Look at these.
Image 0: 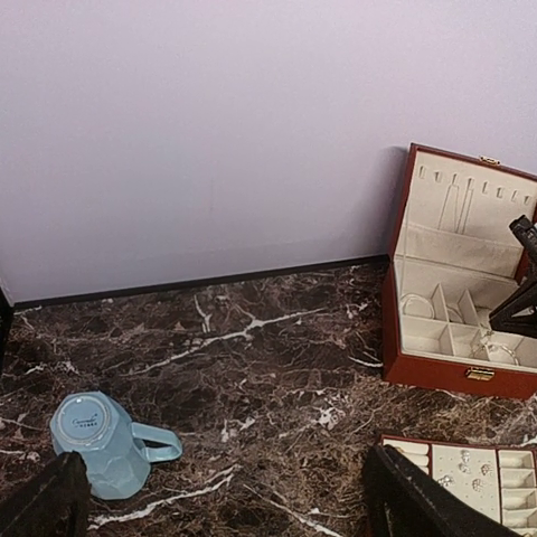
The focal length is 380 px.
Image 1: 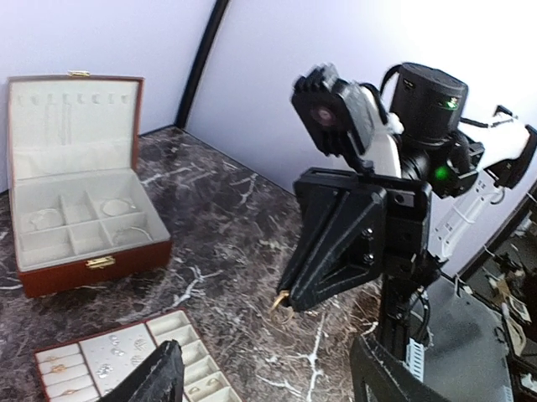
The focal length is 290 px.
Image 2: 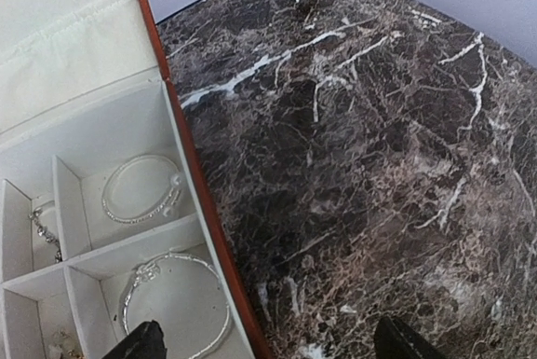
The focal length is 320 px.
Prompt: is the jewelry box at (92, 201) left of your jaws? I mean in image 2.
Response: yes

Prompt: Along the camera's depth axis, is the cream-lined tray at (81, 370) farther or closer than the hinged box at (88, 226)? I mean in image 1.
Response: closer

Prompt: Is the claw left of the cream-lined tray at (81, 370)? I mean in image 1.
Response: no

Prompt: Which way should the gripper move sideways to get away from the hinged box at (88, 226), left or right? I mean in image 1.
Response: right

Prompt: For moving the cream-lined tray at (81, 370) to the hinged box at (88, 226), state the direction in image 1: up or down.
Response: up

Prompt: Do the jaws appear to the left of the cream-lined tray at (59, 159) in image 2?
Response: no

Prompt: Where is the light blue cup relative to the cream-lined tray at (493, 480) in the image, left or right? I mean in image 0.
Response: left

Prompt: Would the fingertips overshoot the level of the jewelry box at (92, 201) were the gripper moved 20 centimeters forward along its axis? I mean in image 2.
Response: yes

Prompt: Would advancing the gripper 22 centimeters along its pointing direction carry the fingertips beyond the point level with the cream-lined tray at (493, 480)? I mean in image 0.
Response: yes

